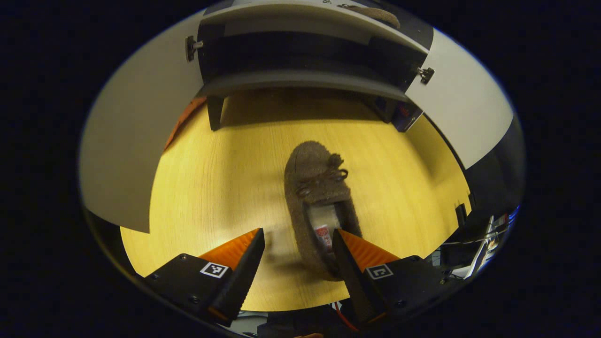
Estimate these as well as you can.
Distance of the spot at pixel <279, 65> from the lens?
It's 25.1 centimeters away.
Check whether the distance from the camera to the shoe cabinet at <300, 80> is below 9.2 centimeters.
no
Q: distance between the wooden floor at <211, 178> and the shoe cabinet at <300, 80>?
About 23.6 centimeters.
Find the distance between the spot at pixel <171, 185> and the spot at pixel <191, 217>.
That's roughly 8.3 centimeters.
is the spot at pixel <197, 118> nearer to camera compared to the spot at pixel <181, 205>
no
Please determine whether the spot at pixel <191, 217> is closer to the camera than the wooden floor at <211, 178>.
yes
What depth does the camera see the spot at pixel <187, 180> at?
20.3 centimeters, roughly.
